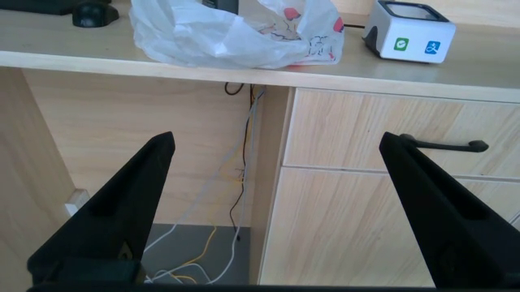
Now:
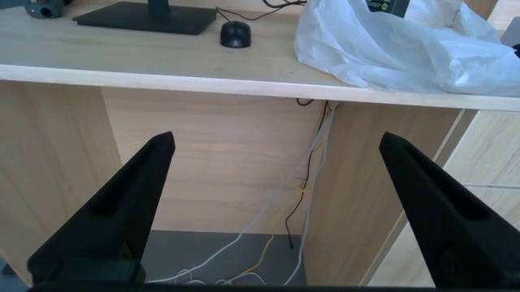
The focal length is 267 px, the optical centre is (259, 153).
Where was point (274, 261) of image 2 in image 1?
[216, 253]
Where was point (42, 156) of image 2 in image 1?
out of view
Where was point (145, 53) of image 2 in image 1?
out of view
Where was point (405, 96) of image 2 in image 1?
[206, 70]
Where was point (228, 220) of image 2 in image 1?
[175, 211]
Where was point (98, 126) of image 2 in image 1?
[25, 112]
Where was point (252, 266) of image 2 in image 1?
[195, 257]
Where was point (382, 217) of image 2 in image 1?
[264, 203]
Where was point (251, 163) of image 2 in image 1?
[187, 153]
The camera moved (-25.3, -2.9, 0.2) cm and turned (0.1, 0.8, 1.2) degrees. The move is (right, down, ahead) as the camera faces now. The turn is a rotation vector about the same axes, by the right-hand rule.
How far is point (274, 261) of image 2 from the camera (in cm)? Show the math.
In image 1: (216, 253)
Lens distortion: small
Without the rotation = (216, 253) rotated by (-0.1, -0.8, -1.2) degrees = (214, 255)
Disparity in x = 214 - 274 = -60 px
Pixels from centre = 214 - 259 = -45 px
Depth = (focal length * move right - pixels from centre * move ahead) / disparity = (267 * (-25.3) - (-45) * 0.2) / (-60) = (-6755.1 - (-9)) / (-60) = -6746.1 / (-60) = 112.4 cm
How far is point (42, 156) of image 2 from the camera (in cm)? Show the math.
In image 1: out of view, so can't triangulate
Depth by eye: about 62.2 cm
